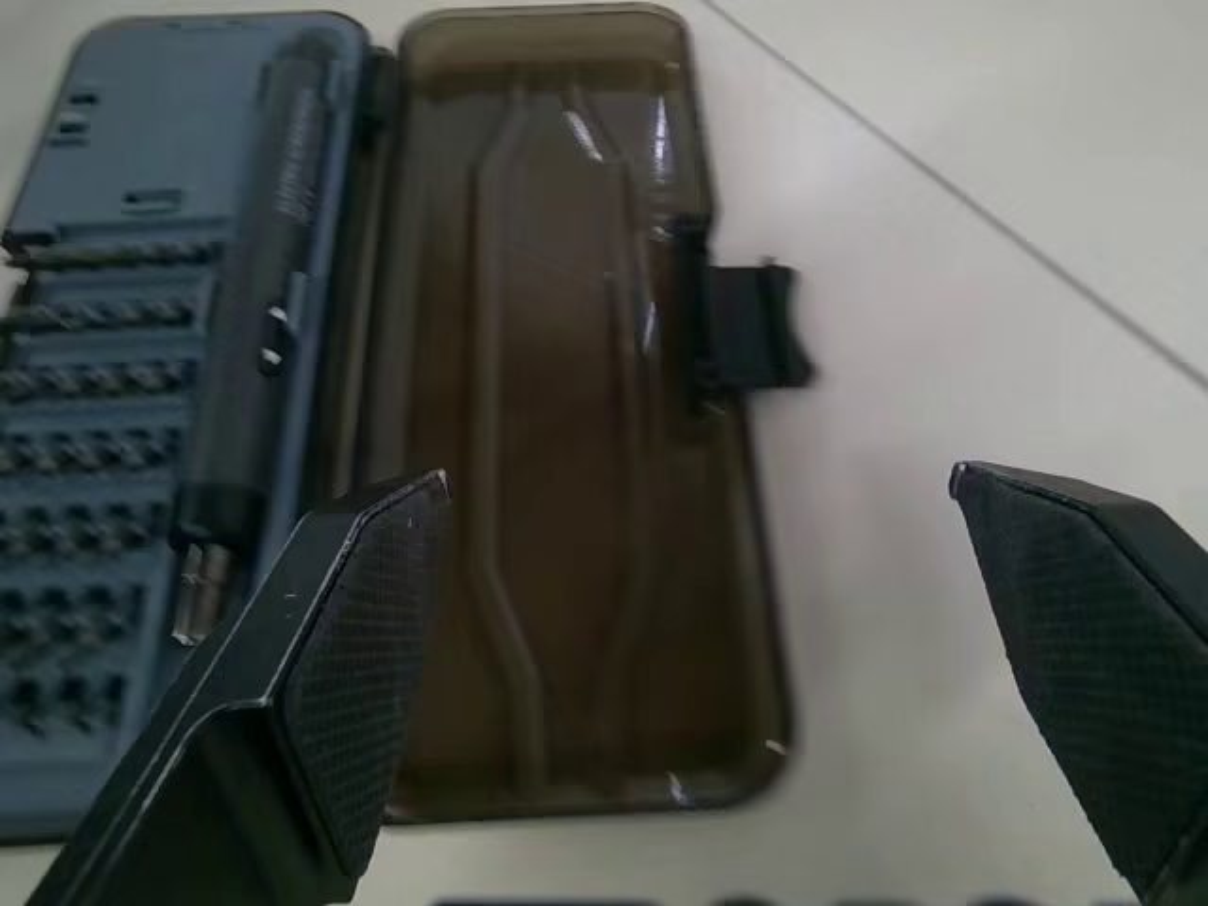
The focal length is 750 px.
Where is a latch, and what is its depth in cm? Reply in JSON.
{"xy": [748, 325], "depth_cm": 17.1}
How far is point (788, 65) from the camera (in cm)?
21.9
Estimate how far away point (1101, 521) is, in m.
0.071
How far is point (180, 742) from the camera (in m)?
0.053
